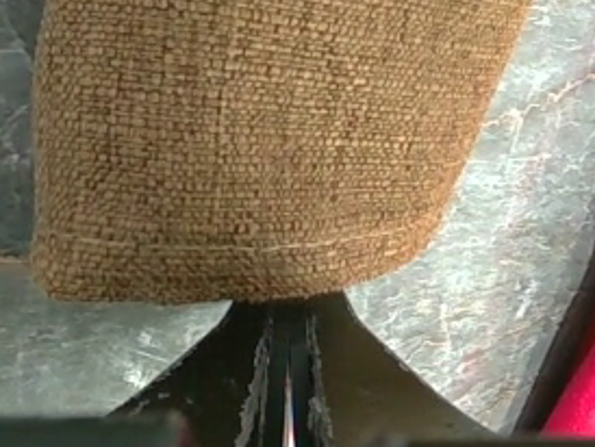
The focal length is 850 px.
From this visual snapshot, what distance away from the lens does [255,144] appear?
108 millimetres

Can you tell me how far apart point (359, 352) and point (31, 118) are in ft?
0.16

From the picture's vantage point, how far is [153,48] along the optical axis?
3.93 inches

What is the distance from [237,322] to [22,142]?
38 mm

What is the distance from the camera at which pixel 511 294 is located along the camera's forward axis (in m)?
0.20

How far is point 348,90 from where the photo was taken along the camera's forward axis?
0.370 ft

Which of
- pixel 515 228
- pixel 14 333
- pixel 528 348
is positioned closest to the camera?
pixel 14 333

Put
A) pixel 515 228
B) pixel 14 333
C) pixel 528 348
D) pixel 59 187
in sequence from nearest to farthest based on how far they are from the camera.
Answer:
1. pixel 59 187
2. pixel 14 333
3. pixel 515 228
4. pixel 528 348

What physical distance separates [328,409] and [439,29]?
0.06 meters

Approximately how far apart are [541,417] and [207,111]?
0.17 meters

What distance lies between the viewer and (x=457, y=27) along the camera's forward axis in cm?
12.2

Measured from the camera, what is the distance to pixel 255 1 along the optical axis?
0.10 m

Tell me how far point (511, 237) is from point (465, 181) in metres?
0.03

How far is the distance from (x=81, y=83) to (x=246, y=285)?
0.115ft

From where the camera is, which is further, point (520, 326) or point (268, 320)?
point (520, 326)

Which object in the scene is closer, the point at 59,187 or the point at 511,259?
the point at 59,187

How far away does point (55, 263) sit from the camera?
0.11 metres

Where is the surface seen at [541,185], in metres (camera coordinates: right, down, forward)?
(0.056, -0.009, 0.193)

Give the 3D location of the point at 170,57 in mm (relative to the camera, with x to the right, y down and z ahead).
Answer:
(-15, -20, 100)

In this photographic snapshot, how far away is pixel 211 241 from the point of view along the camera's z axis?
11.1 cm

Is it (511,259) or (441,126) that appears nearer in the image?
(441,126)

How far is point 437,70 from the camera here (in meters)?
0.12

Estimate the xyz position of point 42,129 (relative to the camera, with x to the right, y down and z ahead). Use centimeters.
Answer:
(-3.1, -1.2, 10.3)
